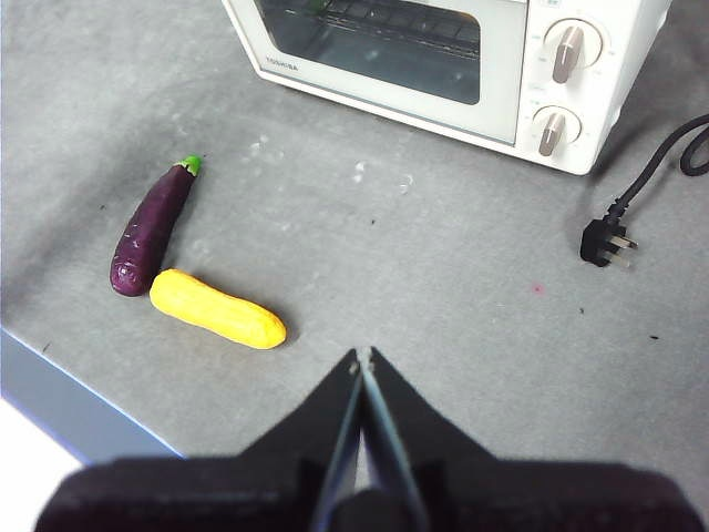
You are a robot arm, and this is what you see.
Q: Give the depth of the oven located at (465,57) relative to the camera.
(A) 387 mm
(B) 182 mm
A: A
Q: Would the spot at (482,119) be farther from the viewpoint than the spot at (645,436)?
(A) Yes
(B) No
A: A
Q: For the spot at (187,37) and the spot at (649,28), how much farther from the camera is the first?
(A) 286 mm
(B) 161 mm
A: A
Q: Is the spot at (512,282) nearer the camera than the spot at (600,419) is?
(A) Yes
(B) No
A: B
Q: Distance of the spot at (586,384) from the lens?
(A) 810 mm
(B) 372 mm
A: B
